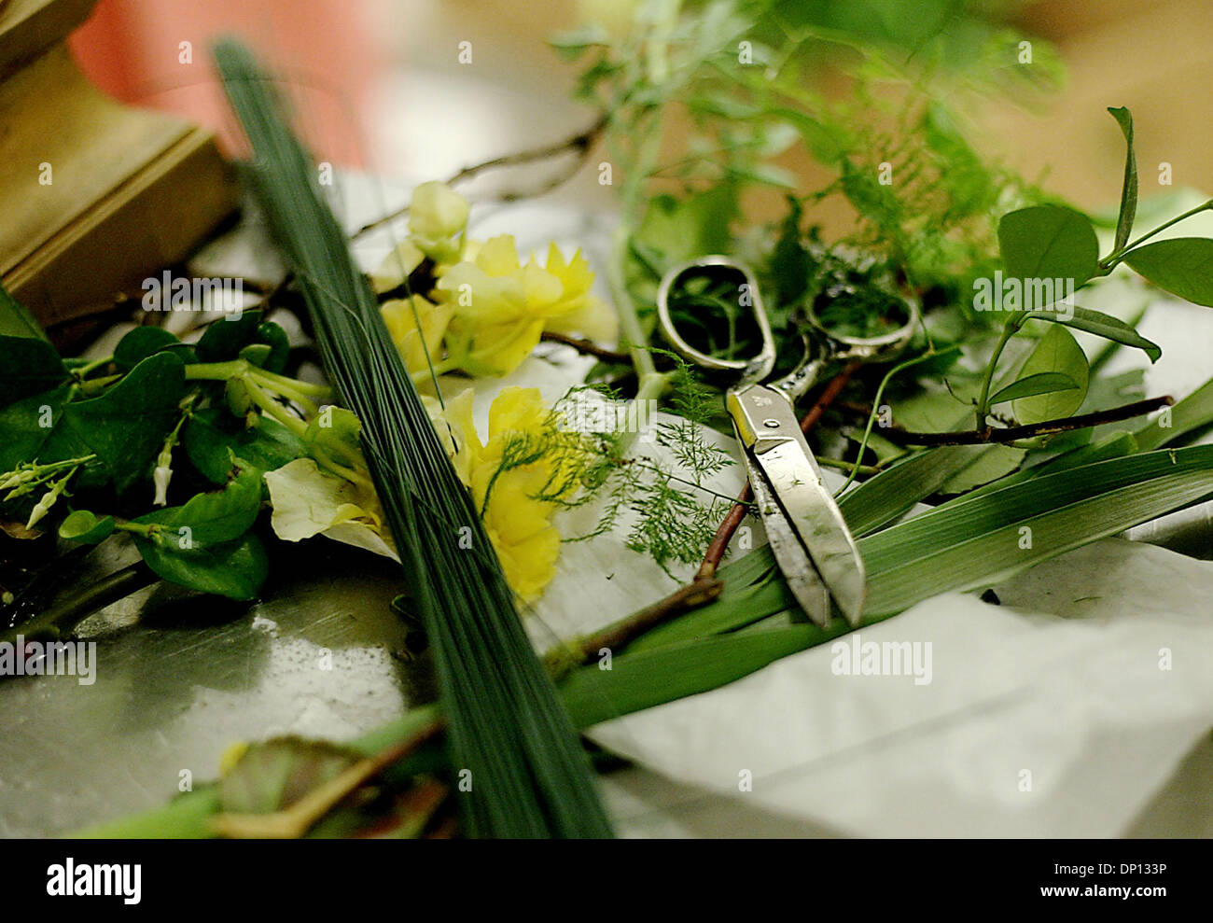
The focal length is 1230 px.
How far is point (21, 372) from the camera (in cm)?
44.1
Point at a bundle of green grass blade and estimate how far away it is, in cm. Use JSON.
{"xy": [421, 513], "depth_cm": 42.6}
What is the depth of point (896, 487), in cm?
45.8
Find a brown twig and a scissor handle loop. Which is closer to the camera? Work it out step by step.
Brown twig: pixel (704, 574), depth ≈ 42.7 cm
Scissor handle loop: pixel (702, 358), depth ≈ 48.9 cm
Compare the depths: 42.7 < 48.9
Answer: brown twig
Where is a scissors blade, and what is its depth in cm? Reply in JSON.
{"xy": [801, 491], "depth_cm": 44.0}
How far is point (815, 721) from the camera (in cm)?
39.6
